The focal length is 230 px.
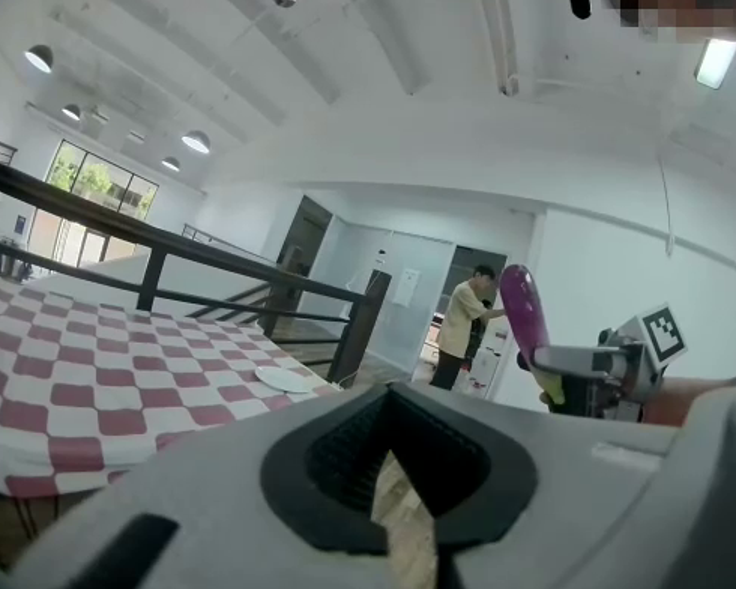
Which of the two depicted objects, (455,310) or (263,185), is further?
(263,185)

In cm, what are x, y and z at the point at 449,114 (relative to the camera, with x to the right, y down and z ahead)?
(88.3, -196.9, 196.2)

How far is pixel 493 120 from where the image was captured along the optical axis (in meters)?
1.703

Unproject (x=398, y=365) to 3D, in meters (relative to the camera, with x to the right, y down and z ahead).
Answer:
(0.546, 1.296, 3.999)

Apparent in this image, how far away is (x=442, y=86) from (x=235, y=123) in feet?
14.168

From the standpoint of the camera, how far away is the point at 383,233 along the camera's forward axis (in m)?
4.518

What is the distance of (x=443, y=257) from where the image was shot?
3.890 metres

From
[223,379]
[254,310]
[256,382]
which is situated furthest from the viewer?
[254,310]

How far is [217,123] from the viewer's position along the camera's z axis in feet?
11.725

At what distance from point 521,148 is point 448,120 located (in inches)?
34.67

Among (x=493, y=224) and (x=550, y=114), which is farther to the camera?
(x=493, y=224)

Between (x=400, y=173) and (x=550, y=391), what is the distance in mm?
2355

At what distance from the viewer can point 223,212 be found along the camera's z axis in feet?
14.818

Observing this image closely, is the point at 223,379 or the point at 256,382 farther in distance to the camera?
the point at 256,382

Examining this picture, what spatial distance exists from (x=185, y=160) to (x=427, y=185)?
6.149 meters

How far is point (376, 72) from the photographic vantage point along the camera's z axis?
7.327 feet

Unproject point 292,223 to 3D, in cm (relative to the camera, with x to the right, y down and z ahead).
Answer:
(-148.3, -136.8, 416.4)

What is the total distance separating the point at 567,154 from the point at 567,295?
1.240 metres

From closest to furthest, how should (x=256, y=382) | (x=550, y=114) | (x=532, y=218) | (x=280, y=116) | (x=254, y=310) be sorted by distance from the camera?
(x=256, y=382) → (x=254, y=310) → (x=550, y=114) → (x=532, y=218) → (x=280, y=116)

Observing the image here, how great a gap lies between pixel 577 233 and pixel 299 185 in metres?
3.471

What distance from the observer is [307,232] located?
4540mm

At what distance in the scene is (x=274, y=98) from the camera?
10.052 ft

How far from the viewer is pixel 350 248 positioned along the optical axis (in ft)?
15.844
